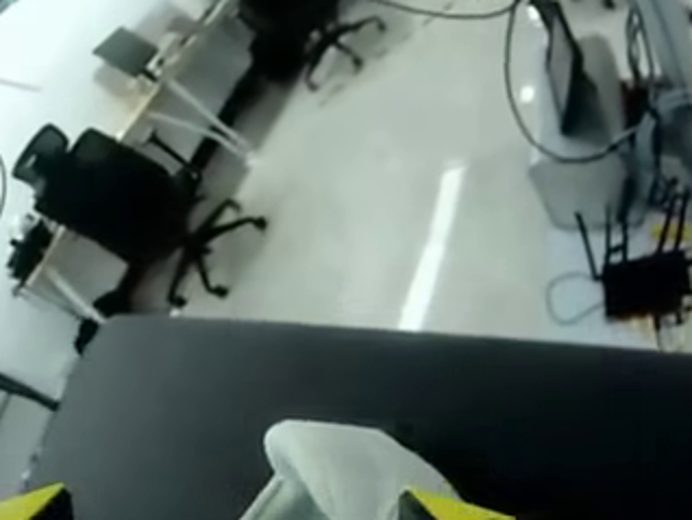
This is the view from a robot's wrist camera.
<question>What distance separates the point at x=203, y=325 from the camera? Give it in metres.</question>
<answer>0.46 m or so.</answer>
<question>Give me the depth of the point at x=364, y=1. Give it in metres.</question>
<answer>I'd estimate 3.19 m.</answer>
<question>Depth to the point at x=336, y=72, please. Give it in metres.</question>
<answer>It's roughly 2.70 m from the lens.</answer>
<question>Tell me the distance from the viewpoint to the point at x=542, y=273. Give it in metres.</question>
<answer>1.11 m from the camera.</answer>
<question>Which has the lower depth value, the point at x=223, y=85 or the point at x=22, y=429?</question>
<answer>The point at x=22, y=429 is nearer the lens.</answer>
